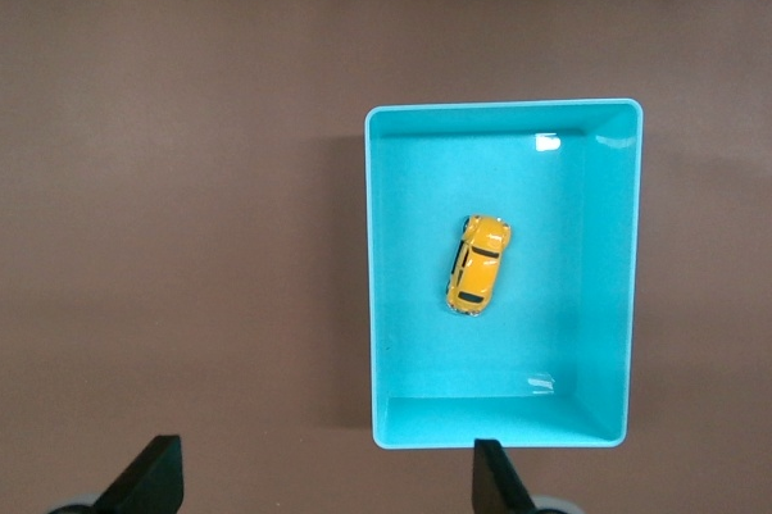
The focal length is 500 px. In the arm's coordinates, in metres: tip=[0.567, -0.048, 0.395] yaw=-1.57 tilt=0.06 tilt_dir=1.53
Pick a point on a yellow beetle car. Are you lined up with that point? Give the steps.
Yellow beetle car: at (477, 267)
Going straight down, the gripper lands at: (367, 298)
Offset right in the image: about 0.112 m
Offset up in the image: about 0.021 m
Image right, in the arm's axes = (cos(yaw), sin(yaw)) = (cos(-1.57), sin(-1.57)) = (0.001, -1.000)
Image up, in the arm's axes = (-sin(yaw), cos(yaw)) = (1.000, 0.001)
Move = offset right * image right + offset up * image up = 0.112 * (0.001, -1.000) + 0.021 * (1.000, 0.001) = (0.021, -0.112) m
Target = tip + move = (0.567, -0.048) + (0.021, -0.112) = (0.588, -0.160) m
Distance to move = sqrt(0.021^2 + (-0.112)^2) = 0.114 m
Lined up (within 0.02 m)? 0.114 >= 0.02, so no
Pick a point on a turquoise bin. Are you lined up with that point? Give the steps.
Turquoise bin: at (373, 282)
Going straight down, the gripper lands at: (367, 298)
Offset right in the image: about 0.006 m
Offset up in the image: about 0.015 m
Image right, in the arm's axes = (cos(yaw), sin(yaw)) = (cos(-1.57), sin(-1.57)) = (0.001, -1.000)
Image up, in the arm's axes = (-sin(yaw), cos(yaw)) = (1.000, 0.001)
Move = offset right * image right + offset up * image up = 0.006 * (0.001, -1.000) + 0.015 * (1.000, 0.001) = (0.015, -0.006) m
Target = tip + move = (0.567, -0.048) + (0.015, -0.006) = (0.582, -0.054) m
Distance to move = sqrt(0.015^2 + (-0.006)^2) = 0.016 m
Lined up (within 0.02 m)? 0.016 < 0.02, so yes
